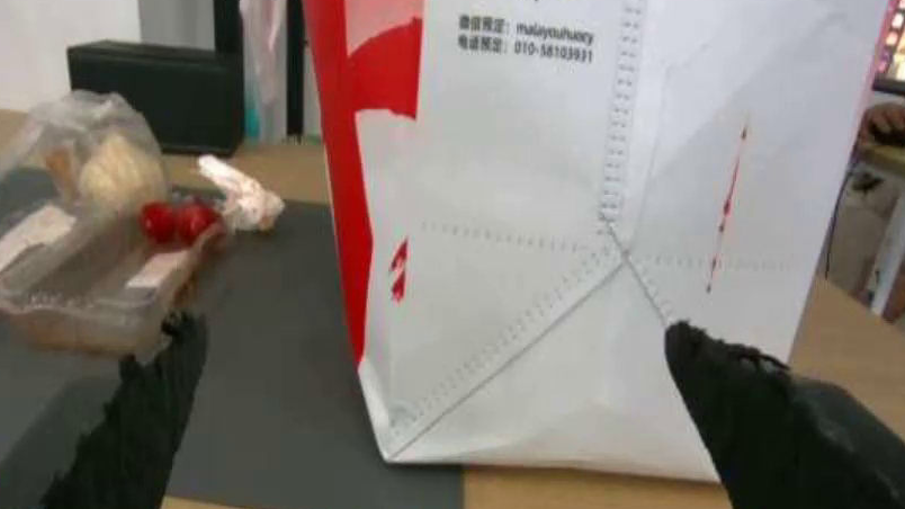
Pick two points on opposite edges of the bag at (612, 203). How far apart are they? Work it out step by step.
Physical span ≈ 24.1 cm
Opposite edges: (333, 203), (833, 203)
Span in the image = 833 - 333 = 500 px
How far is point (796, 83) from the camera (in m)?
0.234
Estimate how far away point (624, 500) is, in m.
0.288
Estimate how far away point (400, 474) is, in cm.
28.7
